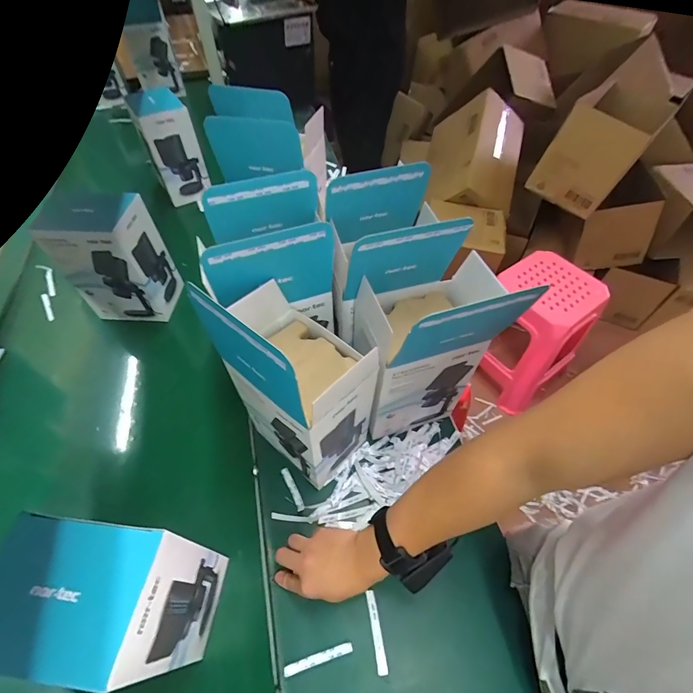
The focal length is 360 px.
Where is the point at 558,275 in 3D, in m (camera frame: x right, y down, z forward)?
(0.730, -0.245, 1.254)

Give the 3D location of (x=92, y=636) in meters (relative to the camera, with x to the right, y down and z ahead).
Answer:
(-0.209, 0.239, 0.301)

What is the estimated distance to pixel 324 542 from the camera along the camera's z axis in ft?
1.52

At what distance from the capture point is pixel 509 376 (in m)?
1.42

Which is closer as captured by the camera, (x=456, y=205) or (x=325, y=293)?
(x=325, y=293)

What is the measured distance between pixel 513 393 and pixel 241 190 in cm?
133.8

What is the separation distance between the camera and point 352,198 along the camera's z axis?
0.49 meters

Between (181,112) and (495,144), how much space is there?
1290 mm

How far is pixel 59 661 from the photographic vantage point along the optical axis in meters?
0.29

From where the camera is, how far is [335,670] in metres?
0.46

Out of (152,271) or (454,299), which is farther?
(152,271)

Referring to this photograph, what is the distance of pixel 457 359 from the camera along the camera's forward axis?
48.1 centimetres

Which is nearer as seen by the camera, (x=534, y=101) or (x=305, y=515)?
(x=305, y=515)

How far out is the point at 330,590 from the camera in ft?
1.40

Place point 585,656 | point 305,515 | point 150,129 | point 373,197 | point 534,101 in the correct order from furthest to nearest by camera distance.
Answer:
point 534,101 > point 150,129 > point 305,515 > point 373,197 > point 585,656

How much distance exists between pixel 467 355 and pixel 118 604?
0.45 metres

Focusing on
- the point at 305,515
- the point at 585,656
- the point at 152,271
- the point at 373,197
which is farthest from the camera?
the point at 152,271

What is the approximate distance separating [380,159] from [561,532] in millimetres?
2246

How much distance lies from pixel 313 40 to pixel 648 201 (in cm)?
127.2

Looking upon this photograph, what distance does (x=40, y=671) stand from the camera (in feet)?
0.92

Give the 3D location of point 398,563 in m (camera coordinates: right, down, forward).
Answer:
(0.057, 0.241, 0.404)

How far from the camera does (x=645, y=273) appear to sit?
1.51 m

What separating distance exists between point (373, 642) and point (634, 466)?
1.327ft
